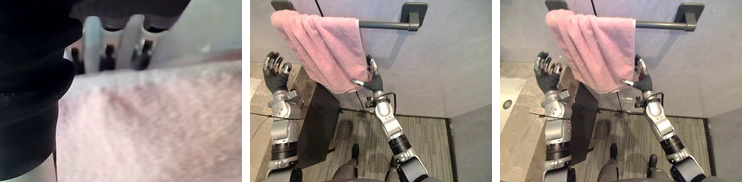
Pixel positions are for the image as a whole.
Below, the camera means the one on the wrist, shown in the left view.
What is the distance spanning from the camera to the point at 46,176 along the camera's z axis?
7.4cm

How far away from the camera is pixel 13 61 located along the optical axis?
1.83 inches

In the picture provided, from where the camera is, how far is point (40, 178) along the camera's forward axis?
0.235ft

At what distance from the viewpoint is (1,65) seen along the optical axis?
0.149ft

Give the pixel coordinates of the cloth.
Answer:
[184,140]

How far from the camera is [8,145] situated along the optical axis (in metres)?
0.056

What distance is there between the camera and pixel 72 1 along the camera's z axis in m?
0.059
